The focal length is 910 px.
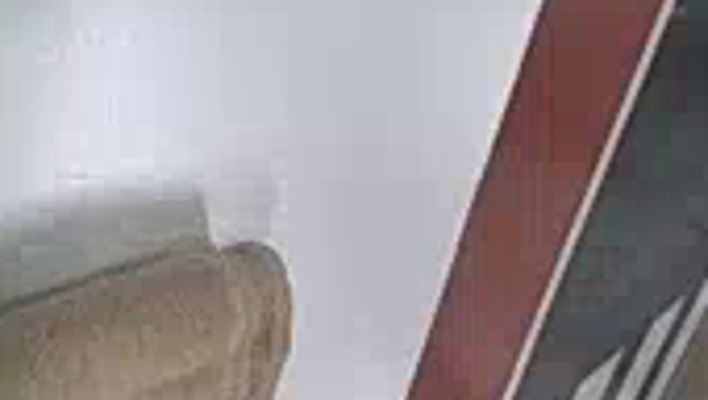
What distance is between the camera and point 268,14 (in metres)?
0.335

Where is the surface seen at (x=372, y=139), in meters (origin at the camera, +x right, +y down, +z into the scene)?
(0.010, -0.028, 0.423)

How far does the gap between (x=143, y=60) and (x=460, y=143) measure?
8.54 inches

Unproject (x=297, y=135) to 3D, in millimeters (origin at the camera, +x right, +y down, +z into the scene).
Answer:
(-21, -27, 383)

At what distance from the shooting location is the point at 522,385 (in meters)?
3.829

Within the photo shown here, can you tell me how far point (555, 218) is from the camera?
3.129 m

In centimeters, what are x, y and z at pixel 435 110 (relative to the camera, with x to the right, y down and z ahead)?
(4.2, -4.5, 45.0)

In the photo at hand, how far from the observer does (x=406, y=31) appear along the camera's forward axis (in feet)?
1.313

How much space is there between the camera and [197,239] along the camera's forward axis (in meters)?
0.374

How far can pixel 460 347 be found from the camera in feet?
9.936

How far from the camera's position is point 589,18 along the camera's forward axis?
2497 mm

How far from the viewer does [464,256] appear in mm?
2662

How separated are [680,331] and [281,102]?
6455 mm

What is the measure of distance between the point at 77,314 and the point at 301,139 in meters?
0.112

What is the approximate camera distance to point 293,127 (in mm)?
378
